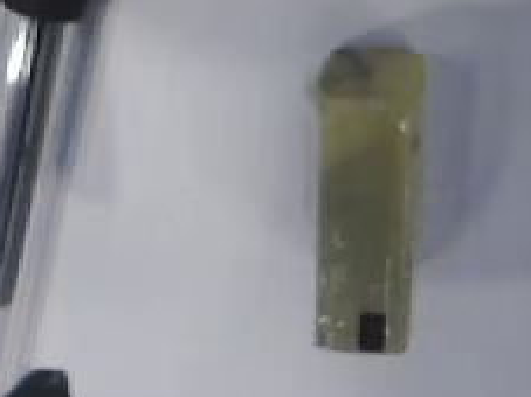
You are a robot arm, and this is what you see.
Prompt: Teleop here, how wide is the small yellowish eraser so I can set the jaws (cm)?
Response: 1.2

Prompt: how long the small yellowish eraser in real life
(Unit: cm)
Response: 3.7

Prompt: Guess how far the small yellowish eraser is from the lens. (Unit: cm)
Response: 13.2

